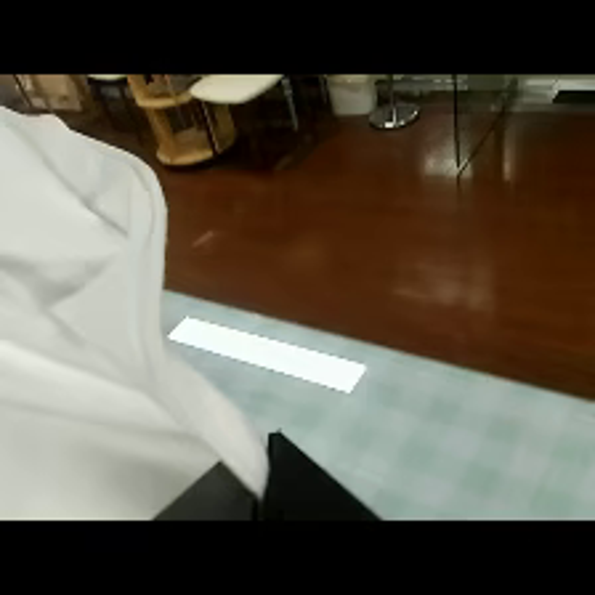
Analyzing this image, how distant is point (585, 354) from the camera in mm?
1511

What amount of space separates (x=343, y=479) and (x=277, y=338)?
255mm

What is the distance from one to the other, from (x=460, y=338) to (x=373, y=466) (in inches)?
40.65

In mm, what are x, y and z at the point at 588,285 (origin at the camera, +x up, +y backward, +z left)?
(126, -1677, -906)

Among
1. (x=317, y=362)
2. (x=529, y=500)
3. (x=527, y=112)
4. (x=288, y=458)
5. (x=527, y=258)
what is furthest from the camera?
(x=527, y=112)

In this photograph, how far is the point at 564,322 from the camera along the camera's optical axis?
5.253 ft

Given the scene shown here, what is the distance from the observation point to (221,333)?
93.2 cm

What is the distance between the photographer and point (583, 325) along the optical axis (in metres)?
1.582

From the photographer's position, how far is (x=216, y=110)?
106.07 inches

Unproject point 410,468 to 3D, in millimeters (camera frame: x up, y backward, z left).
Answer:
(-158, -700, -175)

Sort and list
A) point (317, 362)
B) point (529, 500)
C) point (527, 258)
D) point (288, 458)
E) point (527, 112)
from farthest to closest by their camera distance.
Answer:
point (527, 112) > point (527, 258) > point (317, 362) > point (529, 500) > point (288, 458)

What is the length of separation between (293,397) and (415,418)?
6.37 inches

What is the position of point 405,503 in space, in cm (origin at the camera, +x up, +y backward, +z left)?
(-19.0, -67.3, -16.2)

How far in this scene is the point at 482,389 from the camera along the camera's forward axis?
75.2 centimetres

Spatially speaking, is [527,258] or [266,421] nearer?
[266,421]

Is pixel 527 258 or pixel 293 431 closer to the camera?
pixel 293 431

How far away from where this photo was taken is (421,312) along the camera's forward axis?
69.32 inches

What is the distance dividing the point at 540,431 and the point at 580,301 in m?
1.111

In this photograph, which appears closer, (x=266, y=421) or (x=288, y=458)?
(x=288, y=458)

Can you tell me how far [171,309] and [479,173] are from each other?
5.174ft

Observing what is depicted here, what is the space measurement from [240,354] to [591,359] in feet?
3.404

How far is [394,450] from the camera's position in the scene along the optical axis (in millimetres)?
722

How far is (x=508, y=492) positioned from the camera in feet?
2.141
